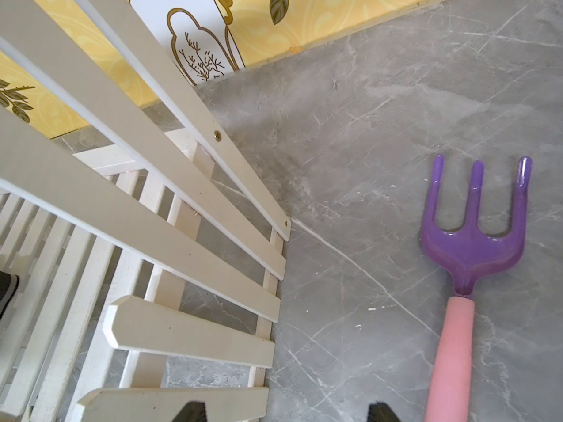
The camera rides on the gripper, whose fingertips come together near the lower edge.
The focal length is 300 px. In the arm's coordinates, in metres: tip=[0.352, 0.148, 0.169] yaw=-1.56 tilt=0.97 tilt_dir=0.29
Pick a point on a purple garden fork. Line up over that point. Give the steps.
Purple garden fork: pixel (467, 257)
Going straight down, the gripper lands at: (360, 410)
Error right in the image ≈ 0.095 m
Error up in the image ≈ 0.102 m
Image right, in the arm's axes = (cos(yaw), sin(yaw)) = (cos(-1.56), sin(-1.56)) = (0.011, -1.000)
Image up, in the arm's axes = (-sin(yaw), cos(yaw)) = (1.000, 0.011)
Move = error right · image right + error up · image up = 0.095 · (0.011, -1.000) + 0.102 · (1.000, 0.011) = (0.103, -0.094) m
Target = tip + move = (0.352, 0.148) + (0.103, -0.094) = (0.455, 0.054) m
Distance to move = √(0.103² + (-0.094)²) = 0.139 m
Lined up to begin with (within 0.02 m)? 0.139 ≥ 0.02, so no
